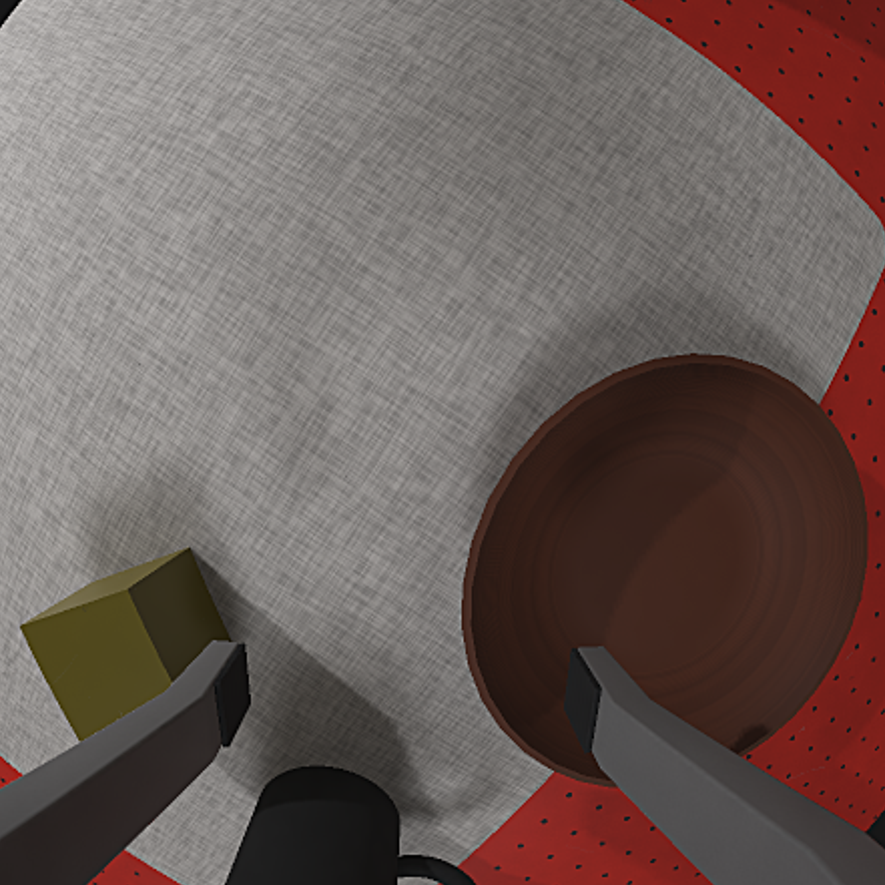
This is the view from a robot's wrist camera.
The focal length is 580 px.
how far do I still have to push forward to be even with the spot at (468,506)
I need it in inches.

3 inches.

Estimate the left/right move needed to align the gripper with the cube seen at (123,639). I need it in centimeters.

Left: 9 centimeters.

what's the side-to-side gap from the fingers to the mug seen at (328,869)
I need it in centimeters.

Left: 3 centimeters.

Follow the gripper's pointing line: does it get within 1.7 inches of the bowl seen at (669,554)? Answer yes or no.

No.

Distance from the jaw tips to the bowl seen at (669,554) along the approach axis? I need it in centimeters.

7 centimeters.

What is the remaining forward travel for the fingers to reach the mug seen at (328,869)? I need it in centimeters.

1 centimeter.

